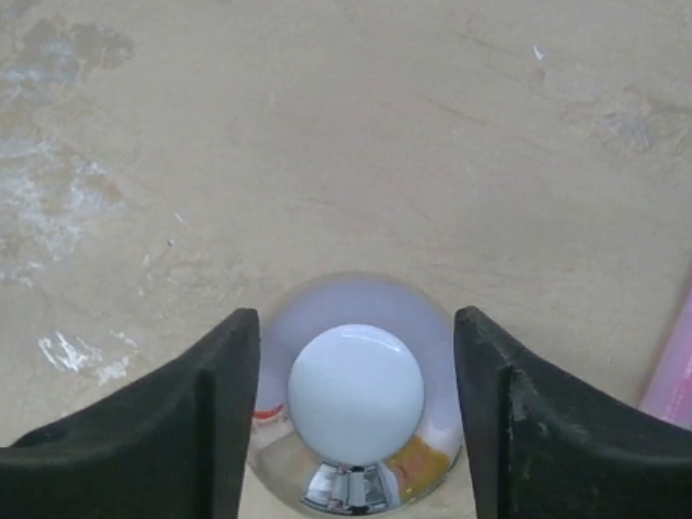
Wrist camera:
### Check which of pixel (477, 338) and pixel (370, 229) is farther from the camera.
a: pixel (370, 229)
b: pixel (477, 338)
a

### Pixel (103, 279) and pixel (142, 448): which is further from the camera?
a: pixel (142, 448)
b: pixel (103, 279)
b

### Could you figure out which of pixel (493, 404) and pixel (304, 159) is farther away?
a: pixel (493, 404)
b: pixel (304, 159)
b

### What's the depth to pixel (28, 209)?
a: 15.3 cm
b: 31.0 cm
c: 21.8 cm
b

